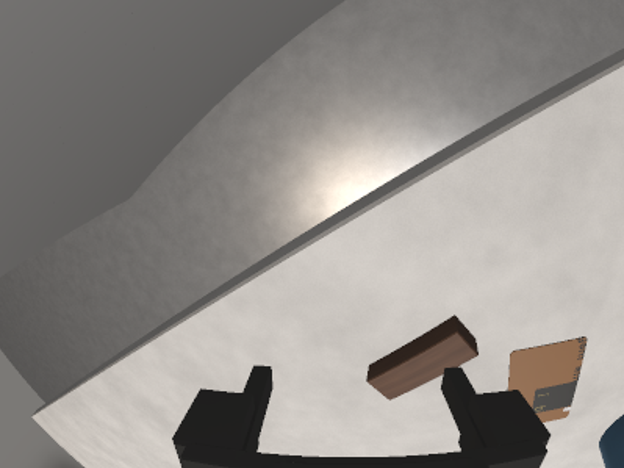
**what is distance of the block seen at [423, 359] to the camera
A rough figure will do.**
177 mm

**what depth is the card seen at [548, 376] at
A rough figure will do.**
178 mm

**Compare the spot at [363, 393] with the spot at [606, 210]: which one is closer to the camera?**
The spot at [606, 210]

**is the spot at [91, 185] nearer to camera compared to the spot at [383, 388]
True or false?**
False

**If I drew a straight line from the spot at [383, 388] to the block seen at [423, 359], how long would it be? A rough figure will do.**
35 mm

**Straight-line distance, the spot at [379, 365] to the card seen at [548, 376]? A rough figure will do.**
118 mm

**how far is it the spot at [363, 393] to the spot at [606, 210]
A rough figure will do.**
192 mm

